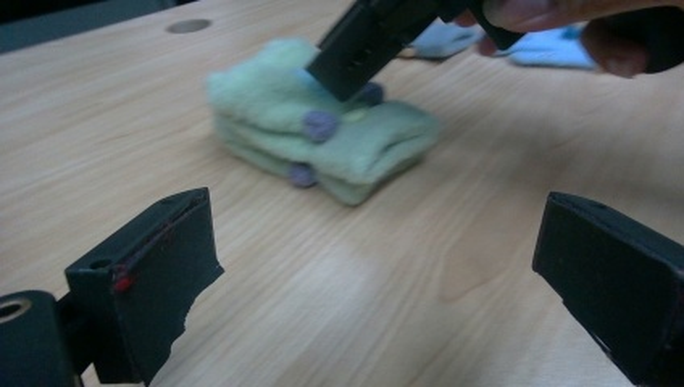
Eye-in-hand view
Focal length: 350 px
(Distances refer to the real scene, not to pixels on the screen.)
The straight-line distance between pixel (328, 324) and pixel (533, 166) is 14.3 centimetres.
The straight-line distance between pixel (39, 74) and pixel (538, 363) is 42.2 centimetres.
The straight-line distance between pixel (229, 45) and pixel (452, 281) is 31.4 centimetres.
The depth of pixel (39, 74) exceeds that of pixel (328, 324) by 18.1 centimetres.
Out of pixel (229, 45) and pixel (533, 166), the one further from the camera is pixel (229, 45).
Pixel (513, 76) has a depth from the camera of 27.4 centimetres.
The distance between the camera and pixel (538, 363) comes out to 11.7 centimetres.
